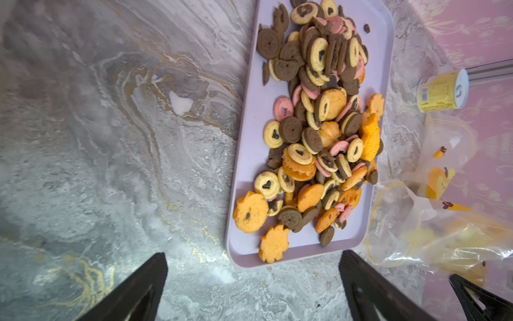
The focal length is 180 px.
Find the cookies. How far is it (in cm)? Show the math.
Position in the image: (313, 125)
Edge pixels: (306, 111), (318, 129)
Span in pixels = √((318 − 306)² + (129 − 111)²) = 22 px
Real span ≈ 2.8 cm
Depth = focal length × real span ÷ span in pixels = 180 × 2.8 ÷ 22 = 22.9 cm
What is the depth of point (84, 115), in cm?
13.7
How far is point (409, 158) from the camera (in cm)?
41.6
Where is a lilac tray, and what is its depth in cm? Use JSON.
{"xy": [250, 155], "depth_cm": 20.7}
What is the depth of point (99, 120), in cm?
14.1
